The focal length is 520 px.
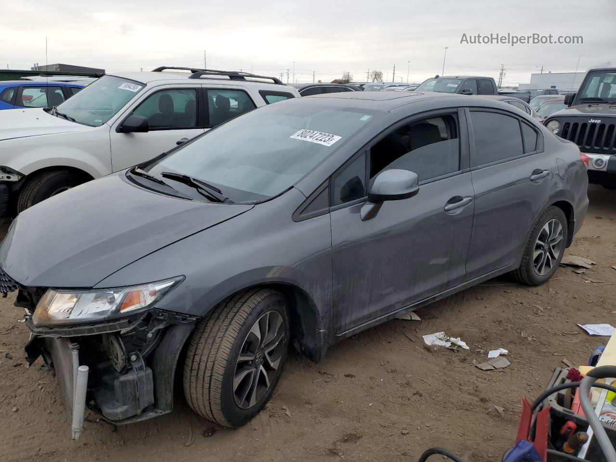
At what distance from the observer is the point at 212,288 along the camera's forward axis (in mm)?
2406

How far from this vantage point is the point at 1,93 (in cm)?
932

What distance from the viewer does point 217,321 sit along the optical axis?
2496mm

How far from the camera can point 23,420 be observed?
9.07ft

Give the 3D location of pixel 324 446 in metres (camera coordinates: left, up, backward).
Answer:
(-0.09, -1.10, -2.65)

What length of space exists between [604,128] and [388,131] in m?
5.62

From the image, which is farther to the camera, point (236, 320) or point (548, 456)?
point (236, 320)

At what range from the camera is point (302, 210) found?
2812 millimetres

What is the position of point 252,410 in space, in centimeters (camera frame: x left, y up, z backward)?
(30, -96, -277)

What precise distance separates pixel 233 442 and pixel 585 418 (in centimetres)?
168

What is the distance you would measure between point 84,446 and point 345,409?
1382mm

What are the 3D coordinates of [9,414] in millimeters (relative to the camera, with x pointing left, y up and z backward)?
(1620, -994, -2807)

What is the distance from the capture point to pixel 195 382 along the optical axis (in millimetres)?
2500

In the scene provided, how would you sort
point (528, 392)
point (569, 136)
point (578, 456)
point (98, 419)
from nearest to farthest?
point (578, 456) → point (98, 419) → point (528, 392) → point (569, 136)

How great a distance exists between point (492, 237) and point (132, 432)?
276 centimetres

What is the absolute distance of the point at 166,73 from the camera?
6746 mm

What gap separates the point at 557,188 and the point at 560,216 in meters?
0.33

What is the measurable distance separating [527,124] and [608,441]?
11.0 feet

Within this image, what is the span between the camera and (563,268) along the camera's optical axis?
209 inches

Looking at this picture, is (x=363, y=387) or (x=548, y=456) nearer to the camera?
(x=548, y=456)

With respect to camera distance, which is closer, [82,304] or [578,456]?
[578,456]

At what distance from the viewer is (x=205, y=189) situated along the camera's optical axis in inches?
118

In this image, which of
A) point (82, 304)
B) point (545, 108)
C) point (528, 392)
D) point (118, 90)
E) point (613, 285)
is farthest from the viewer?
point (545, 108)
